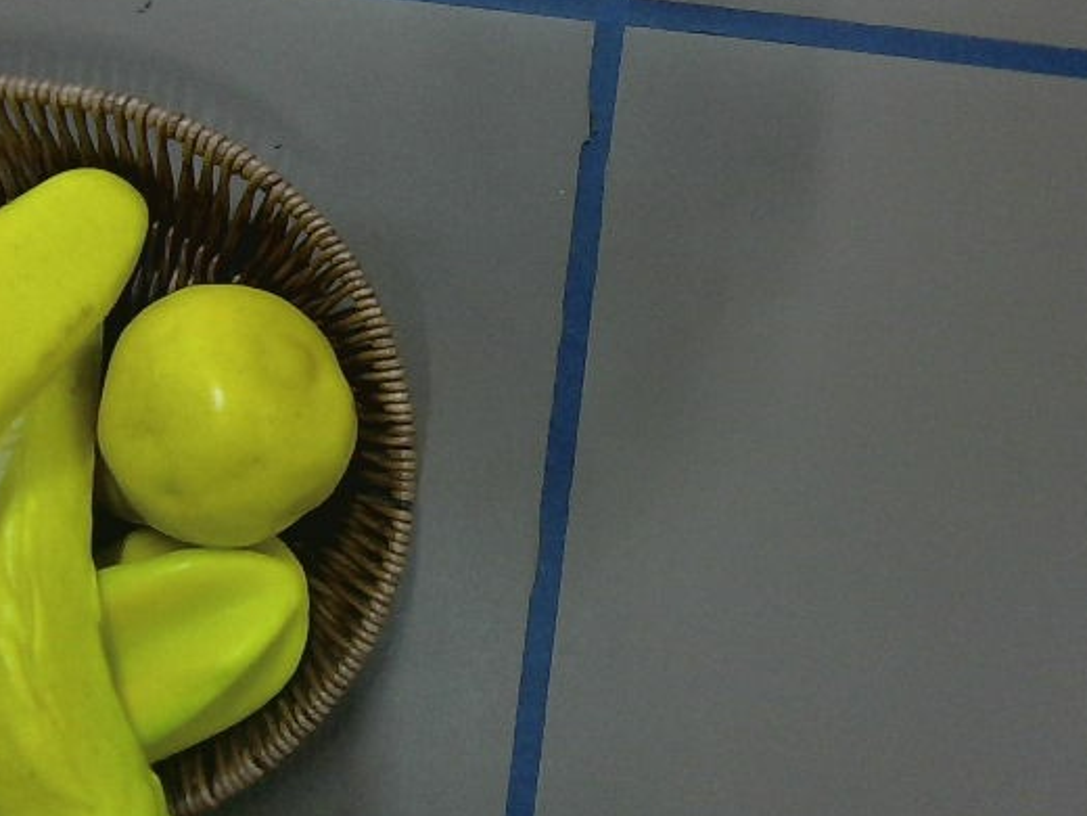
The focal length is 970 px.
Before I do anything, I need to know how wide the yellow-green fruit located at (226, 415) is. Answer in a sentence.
In reality, the yellow-green fruit located at (226, 415) is 68 mm wide.
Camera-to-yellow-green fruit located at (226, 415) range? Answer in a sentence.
In this image, the depth of the yellow-green fruit located at (226, 415) is roughly 255 mm.
